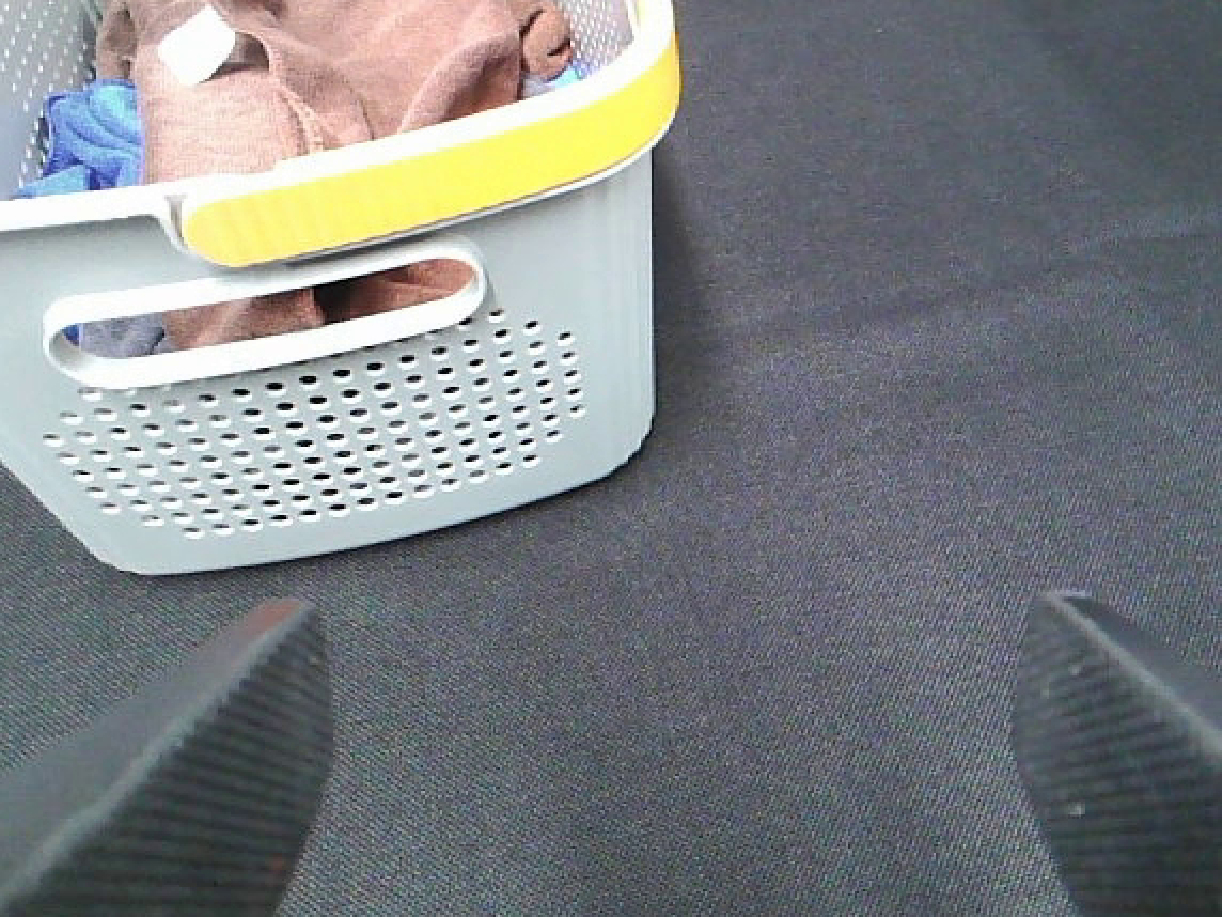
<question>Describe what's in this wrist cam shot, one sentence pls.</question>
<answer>A light grey perforated plastic basket with a yellow handle holds brown and blue fabric items on a dark cloth surface, with two ribbed gripper fingers in the foreground.</answer>
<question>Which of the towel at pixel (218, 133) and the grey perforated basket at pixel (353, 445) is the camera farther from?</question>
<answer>the towel</answer>
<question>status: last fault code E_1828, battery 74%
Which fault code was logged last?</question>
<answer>E_1828</answer>
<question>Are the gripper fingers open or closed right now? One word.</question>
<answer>Open</answer>
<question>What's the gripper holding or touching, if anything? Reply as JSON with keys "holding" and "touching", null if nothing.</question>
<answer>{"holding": null, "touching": null}</answer>
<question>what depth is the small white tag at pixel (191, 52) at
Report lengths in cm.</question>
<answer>47.4 cm</answer>
